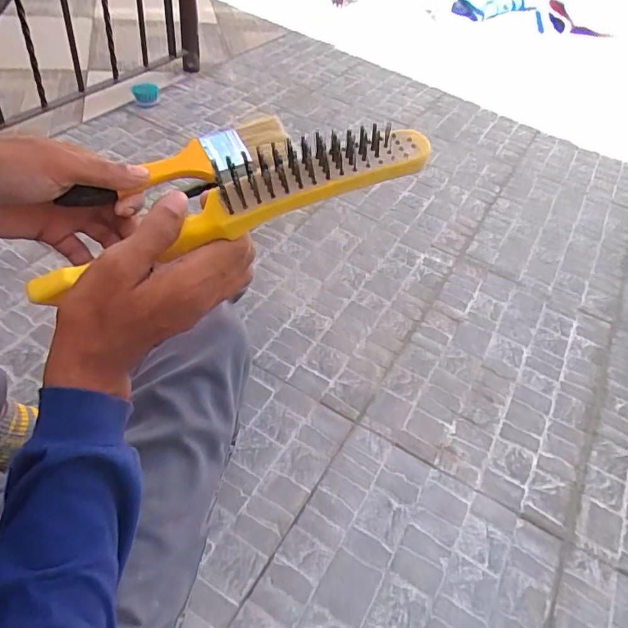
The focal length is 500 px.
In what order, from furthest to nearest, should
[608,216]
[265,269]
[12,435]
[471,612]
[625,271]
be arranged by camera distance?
[608,216] > [625,271] > [265,269] > [471,612] > [12,435]

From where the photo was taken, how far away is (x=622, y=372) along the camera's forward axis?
811 mm

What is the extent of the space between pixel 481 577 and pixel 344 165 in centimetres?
51.1

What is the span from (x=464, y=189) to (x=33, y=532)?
1.074 meters

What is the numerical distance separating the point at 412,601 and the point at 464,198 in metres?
0.832

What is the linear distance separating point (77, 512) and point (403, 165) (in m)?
0.283

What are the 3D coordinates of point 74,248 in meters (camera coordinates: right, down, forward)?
(-0.187, -0.051, 0.392)

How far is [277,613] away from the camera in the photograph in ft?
1.764

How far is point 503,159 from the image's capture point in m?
1.245

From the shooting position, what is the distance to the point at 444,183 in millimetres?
1149

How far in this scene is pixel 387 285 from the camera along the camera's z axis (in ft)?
2.960

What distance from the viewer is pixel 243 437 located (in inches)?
26.56

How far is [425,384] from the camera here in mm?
767

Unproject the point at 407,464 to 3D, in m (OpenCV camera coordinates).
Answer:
(0.126, 0.202, 0.675)

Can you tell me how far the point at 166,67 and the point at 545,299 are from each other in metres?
1.142

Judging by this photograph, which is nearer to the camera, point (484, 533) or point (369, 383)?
point (484, 533)

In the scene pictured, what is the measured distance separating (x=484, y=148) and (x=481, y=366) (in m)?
0.723

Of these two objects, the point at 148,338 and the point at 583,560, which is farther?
the point at 583,560

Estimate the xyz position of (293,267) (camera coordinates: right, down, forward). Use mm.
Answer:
(-37, -86, 920)

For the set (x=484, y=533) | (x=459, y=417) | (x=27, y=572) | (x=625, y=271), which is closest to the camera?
(x=27, y=572)

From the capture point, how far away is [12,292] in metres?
0.800

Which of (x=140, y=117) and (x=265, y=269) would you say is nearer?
(x=265, y=269)

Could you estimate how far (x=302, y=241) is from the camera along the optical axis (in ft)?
3.176
